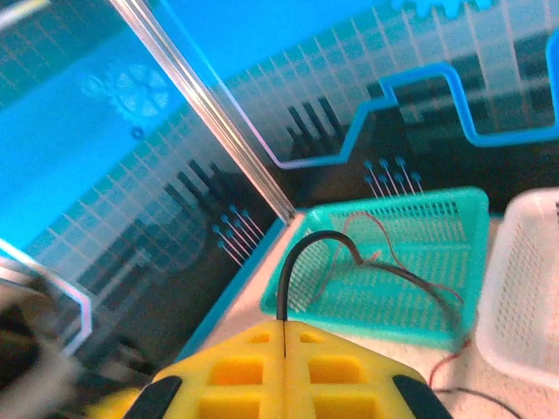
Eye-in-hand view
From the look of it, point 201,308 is 85.8 centimeters from the camera.
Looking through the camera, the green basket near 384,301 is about 59.7 centimeters away.
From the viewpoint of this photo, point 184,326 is 82.8 centimeters away.
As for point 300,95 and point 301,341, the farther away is point 300,95.
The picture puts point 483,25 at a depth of 42.1 centimeters.
